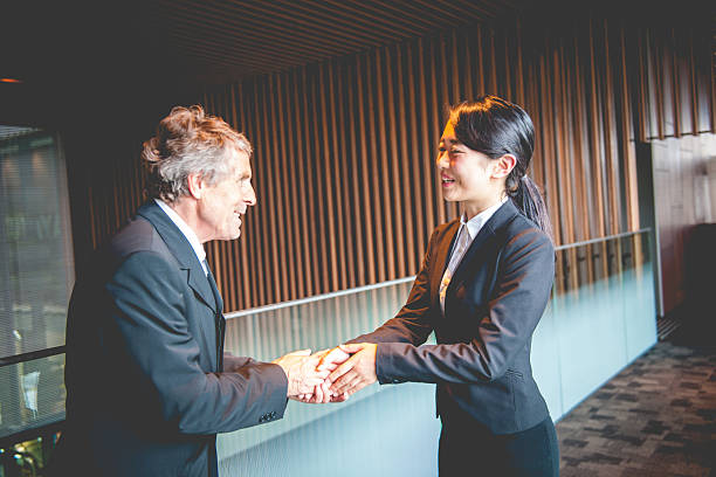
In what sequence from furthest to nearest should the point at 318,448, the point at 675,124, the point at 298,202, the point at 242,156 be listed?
1. the point at 298,202
2. the point at 675,124
3. the point at 318,448
4. the point at 242,156

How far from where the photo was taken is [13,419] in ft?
5.26

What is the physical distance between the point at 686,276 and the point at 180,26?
25.3ft

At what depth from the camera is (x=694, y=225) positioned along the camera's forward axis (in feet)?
28.9

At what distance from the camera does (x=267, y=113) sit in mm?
6648

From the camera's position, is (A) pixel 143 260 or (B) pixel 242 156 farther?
(B) pixel 242 156

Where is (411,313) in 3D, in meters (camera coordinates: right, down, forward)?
(0.18, 0.25, 1.90)

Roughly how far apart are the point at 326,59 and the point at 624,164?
3.48 metres

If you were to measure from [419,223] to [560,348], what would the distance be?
1.95 metres

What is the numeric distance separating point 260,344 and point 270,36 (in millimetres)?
3721

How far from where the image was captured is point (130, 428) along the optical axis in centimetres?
124

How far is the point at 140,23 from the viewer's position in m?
4.66

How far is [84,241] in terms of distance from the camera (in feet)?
26.3

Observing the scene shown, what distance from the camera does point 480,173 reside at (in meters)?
1.58

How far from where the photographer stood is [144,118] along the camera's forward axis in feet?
25.4

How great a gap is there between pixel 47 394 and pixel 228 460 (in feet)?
2.18

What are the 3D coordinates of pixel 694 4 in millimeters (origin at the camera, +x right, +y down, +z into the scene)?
(2866, -1998, 4879)

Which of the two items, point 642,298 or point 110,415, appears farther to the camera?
point 642,298

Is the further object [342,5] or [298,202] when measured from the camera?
[298,202]

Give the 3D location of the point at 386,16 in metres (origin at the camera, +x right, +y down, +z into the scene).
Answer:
(0.24, -1.87, 4.83)

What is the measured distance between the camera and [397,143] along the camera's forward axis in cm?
570

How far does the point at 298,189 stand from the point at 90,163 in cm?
360

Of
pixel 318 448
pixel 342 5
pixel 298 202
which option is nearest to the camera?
pixel 318 448
